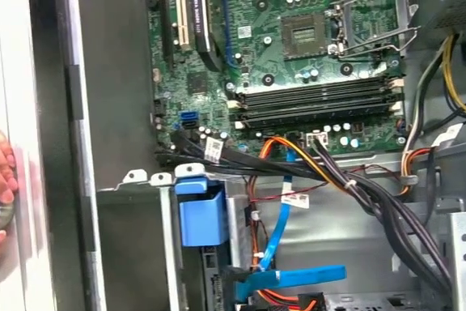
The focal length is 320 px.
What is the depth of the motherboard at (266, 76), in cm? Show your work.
Physical size ~ 24.0 cm
Opposite edges: (154, 76), (402, 76)
Size in the image = 402 - 154 = 248 px
Depth = focal length * physical size / size in the image = 320 * 24.0 / 248 = 31.0 cm
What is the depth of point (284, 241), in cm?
33.5
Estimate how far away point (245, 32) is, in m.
0.320
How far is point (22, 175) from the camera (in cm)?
38.3
